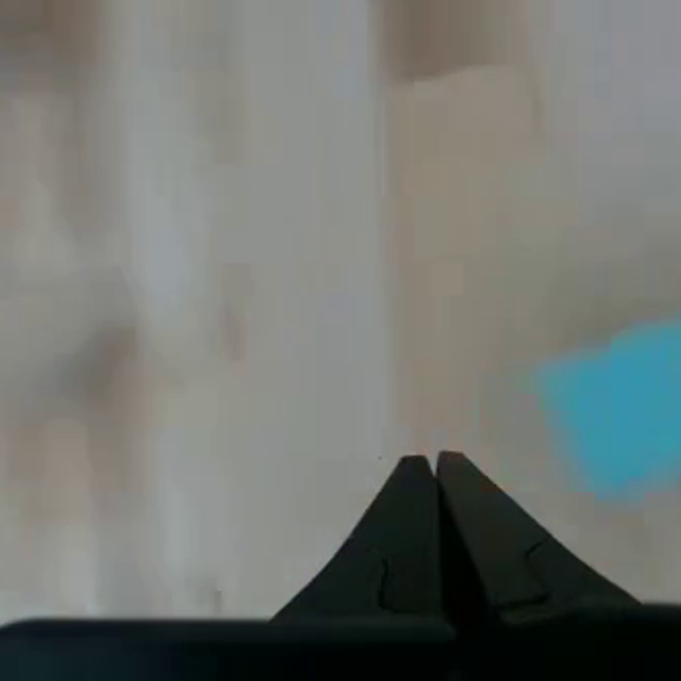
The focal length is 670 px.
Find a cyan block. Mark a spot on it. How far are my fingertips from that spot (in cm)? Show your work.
Where the fingertips would meet: pixel (416, 485), depth ≈ 10.9 cm
Cyan block: pixel (647, 401), depth ≈ 15.7 cm
Forward = object depth - fingertip depth = 15.7 - 10.9 = 4.8 cm
Right of the fingertips ≈ 5.9 cm
Down from the fingertips ≈ -1.2 cm
Total distance = √(forward² + right² + down²) = √(4.8² + 5.9² + (-1.2)²) = 7.7 cm
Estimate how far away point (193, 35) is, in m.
0.209
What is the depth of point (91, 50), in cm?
23.1
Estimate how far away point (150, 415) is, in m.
0.240
